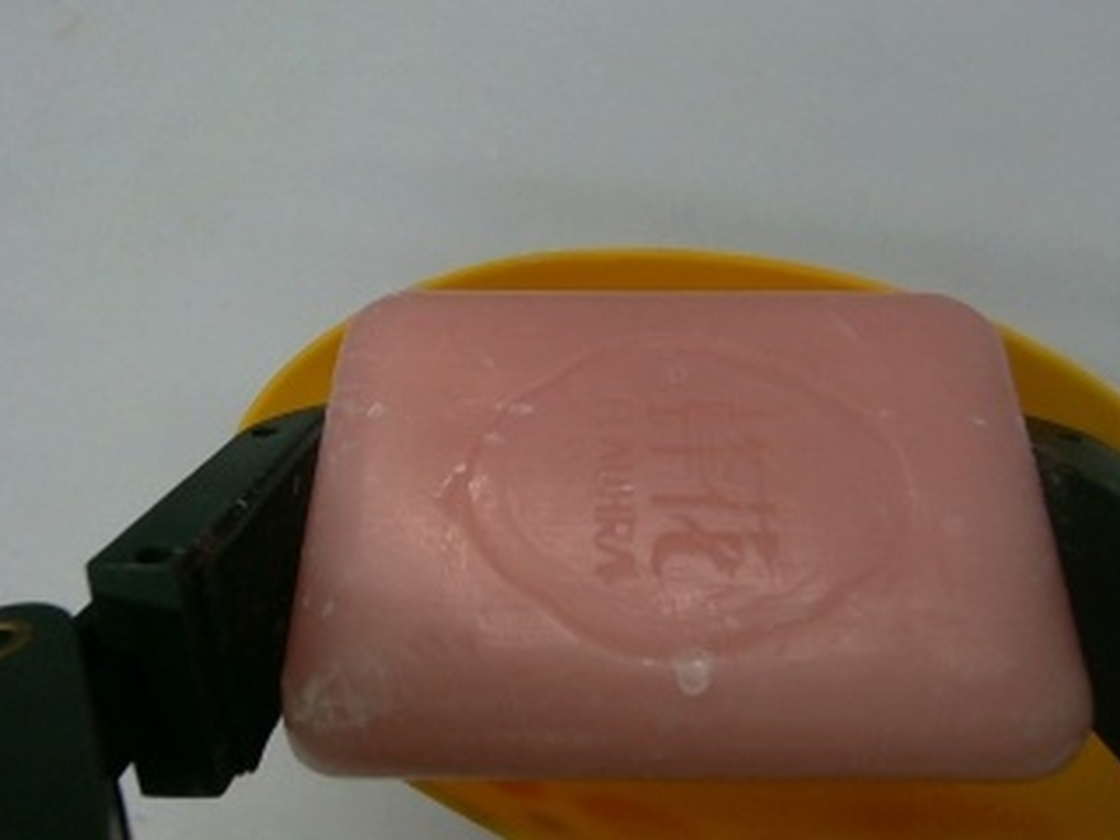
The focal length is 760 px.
<question>Hey, how wide's the pink soap bar?
A. 5.0 cm
B. 1.8 cm
C. 1.1 cm
D. 3.0 cm</question>
<answer>A</answer>
<question>Please, the length of the pink soap bar?
A. 13.9 cm
B. 7.5 cm</question>
<answer>B</answer>
